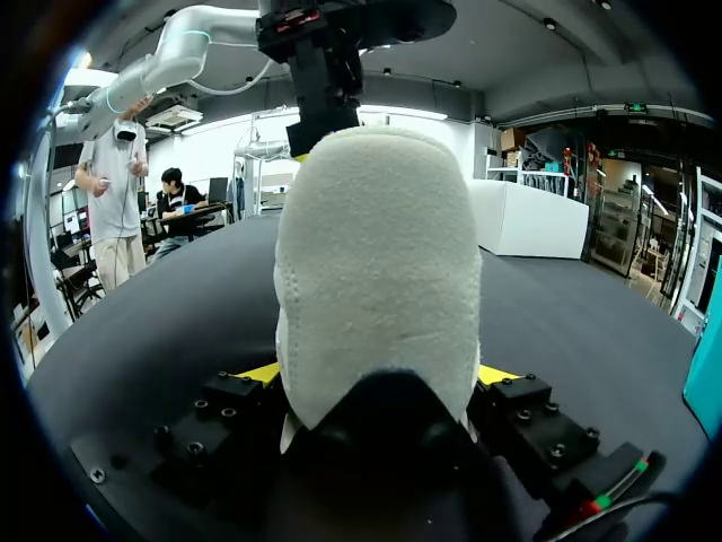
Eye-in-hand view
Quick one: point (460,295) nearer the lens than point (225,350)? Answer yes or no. Yes
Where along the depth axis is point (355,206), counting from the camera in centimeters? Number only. 6.2
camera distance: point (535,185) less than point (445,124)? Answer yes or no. Yes
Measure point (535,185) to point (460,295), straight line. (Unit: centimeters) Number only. 401.8
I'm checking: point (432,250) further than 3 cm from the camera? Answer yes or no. Yes
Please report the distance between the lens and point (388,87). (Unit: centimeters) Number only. 354.7
